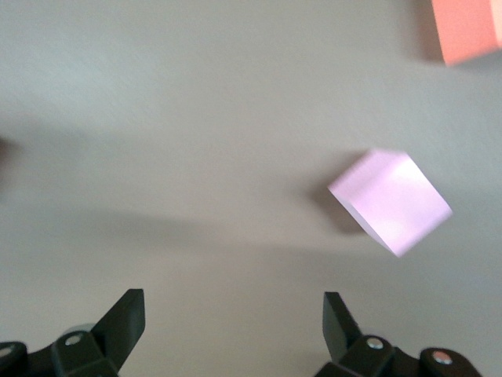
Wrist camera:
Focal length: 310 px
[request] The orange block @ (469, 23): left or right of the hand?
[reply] The orange block @ (469, 23) lies to the gripper's right.
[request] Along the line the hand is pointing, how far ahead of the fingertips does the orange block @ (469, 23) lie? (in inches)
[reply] The approach depth from the fingertips to the orange block @ (469, 23) is about 3.9 inches.
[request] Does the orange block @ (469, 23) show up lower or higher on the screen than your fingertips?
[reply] In the 2D image, the orange block @ (469, 23) appears higher than the fingertips.
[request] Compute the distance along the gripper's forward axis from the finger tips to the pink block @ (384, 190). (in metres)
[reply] To be level with the pink block @ (384, 190), the gripper must still advance 0.085 metres.
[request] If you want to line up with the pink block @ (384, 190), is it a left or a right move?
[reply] Aligning the TCP with the pink block @ (384, 190) requires a shift to the right.
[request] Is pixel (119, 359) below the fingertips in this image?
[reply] Yes.
